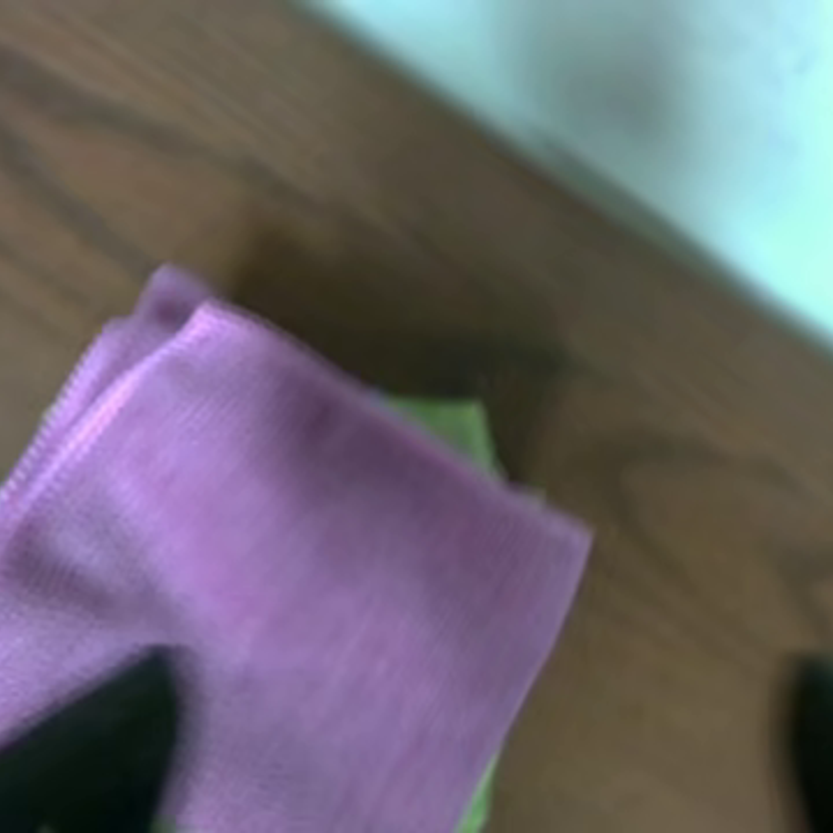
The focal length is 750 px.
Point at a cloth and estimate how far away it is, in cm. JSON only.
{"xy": [232, 519], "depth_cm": 18.5}
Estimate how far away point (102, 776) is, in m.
0.071
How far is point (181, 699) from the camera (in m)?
0.089
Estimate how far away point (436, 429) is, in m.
0.259
